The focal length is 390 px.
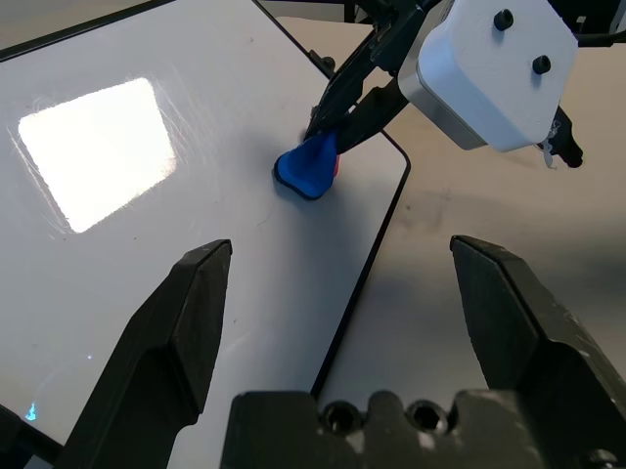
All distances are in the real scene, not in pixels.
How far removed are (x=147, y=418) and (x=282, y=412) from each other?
31mm

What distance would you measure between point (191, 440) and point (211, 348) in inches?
2.55

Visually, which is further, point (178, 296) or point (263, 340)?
point (263, 340)

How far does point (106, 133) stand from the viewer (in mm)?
172

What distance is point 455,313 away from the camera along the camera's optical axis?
21.7 cm

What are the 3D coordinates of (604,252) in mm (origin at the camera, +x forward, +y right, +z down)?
(245, 187, 10)

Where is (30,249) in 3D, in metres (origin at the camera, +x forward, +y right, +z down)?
(0.135, -0.099, 0.005)

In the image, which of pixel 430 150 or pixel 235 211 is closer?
pixel 235 211

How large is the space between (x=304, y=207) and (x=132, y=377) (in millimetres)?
169

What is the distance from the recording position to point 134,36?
8.03 inches

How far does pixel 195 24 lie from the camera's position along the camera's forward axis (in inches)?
9.27

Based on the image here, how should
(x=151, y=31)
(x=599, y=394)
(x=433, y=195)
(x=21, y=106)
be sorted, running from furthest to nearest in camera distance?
(x=433, y=195) → (x=151, y=31) → (x=21, y=106) → (x=599, y=394)

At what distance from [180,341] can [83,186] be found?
11.2 cm

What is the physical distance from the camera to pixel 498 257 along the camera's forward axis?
0.10 meters

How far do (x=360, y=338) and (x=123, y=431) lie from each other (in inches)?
6.16

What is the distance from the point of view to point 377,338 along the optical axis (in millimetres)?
207

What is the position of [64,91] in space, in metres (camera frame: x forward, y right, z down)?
(0.168, -0.109, -0.064)

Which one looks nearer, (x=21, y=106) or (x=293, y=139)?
(x=21, y=106)

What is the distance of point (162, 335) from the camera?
0.07 meters

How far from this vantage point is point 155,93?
19.7 cm

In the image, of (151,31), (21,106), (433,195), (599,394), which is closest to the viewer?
(599,394)

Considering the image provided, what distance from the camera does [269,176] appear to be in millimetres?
223
